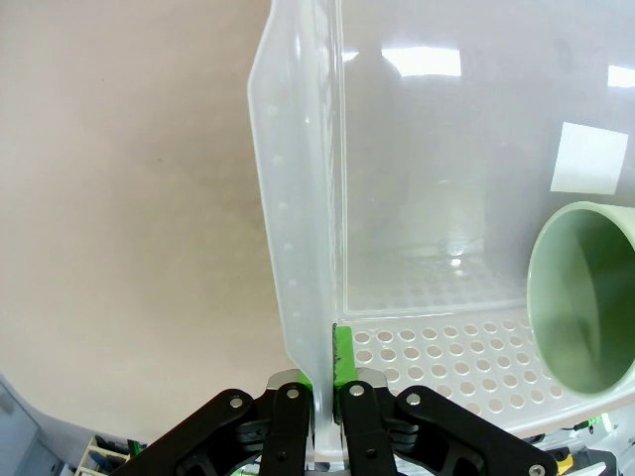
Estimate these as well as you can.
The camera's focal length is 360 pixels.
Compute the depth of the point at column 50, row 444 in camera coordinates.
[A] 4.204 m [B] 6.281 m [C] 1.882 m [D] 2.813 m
[D] 2.813 m
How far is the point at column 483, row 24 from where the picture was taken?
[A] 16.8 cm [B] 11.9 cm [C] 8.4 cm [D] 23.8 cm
[B] 11.9 cm
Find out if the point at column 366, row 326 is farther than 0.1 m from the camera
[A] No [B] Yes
[B] Yes
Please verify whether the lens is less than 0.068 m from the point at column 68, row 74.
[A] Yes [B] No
[B] No
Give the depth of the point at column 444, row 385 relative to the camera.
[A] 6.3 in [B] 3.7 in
[A] 6.3 in
